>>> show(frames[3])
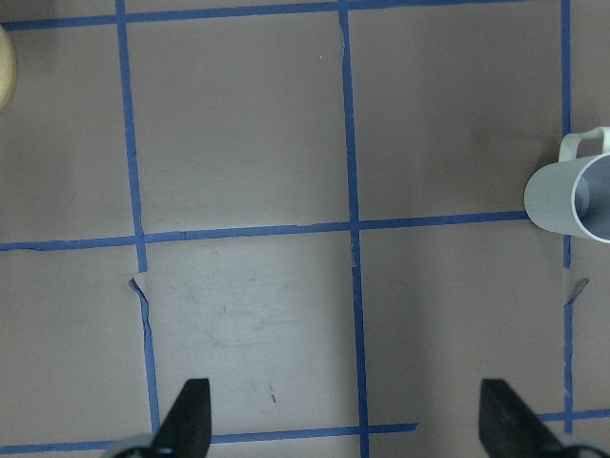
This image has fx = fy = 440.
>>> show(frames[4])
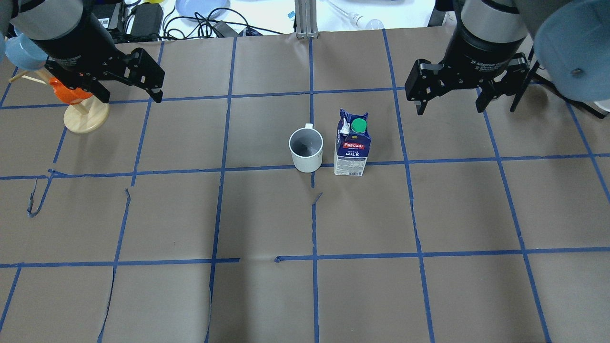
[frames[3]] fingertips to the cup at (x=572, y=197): 33.9 centimeters.
